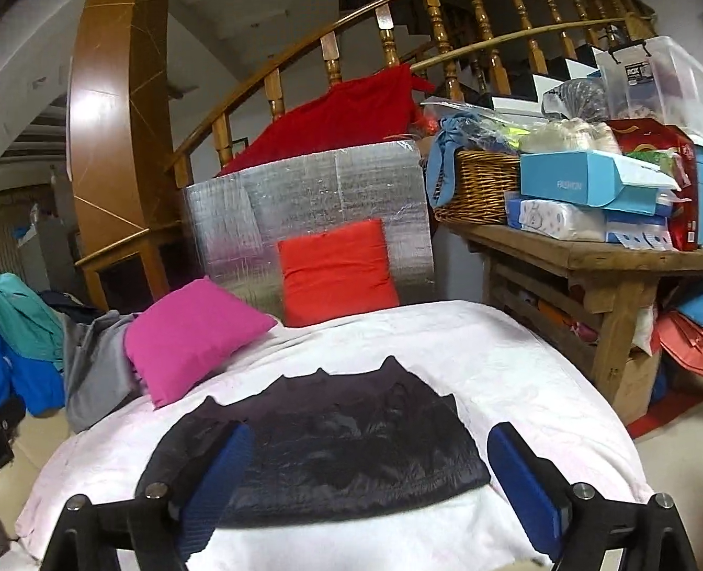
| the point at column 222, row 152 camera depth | 118.7 cm. |
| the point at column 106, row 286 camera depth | 107.3 cm. |
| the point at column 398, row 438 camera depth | 38.9 cm. |
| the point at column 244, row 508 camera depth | 30.8 cm. |
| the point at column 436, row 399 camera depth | 45.0 cm. |
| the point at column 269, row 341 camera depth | 85.4 cm. |
